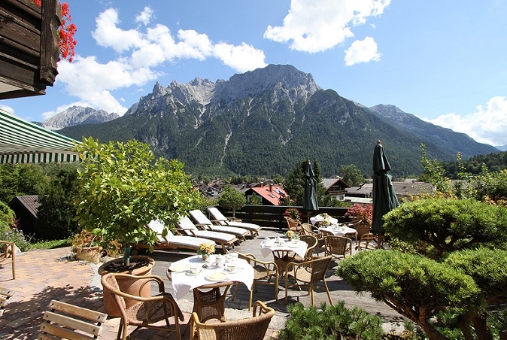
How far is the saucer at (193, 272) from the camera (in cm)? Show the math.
Edges: (185, 271), (201, 272)
True size ≈ 17.6 cm
Size in the image = √((201 - 185)² + (272 - 271)²) = 16 px
Focal length ≈ 260 px
Depth = focal length × true size / size in the image = 260 × 17.6 / 16 = 286.0 cm
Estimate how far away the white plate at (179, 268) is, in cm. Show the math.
Edges: (168, 268), (188, 268)
True size ≈ 24.0 cm
Size in the image = 188 - 168 = 20 px
Depth = focal length × true size / size in the image = 260 × 24.0 / 20 = 312.0 cm
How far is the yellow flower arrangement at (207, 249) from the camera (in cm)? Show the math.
Edges: (197, 248), (215, 250)
True size ≈ 23.6 cm
Size in the image = √((215 - 197)² + (250 - 248)²) = 18 px
Depth = focal length × true size / size in the image = 260 × 23.6 / 18 = 340.9 cm
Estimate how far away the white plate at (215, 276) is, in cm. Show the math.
Edges: (205, 276), (227, 276)
True size ≈ 24.8 cm
Size in the image = 227 - 205 = 22 px
Depth = focal length × true size / size in the image = 260 × 24.8 / 22 = 293.1 cm
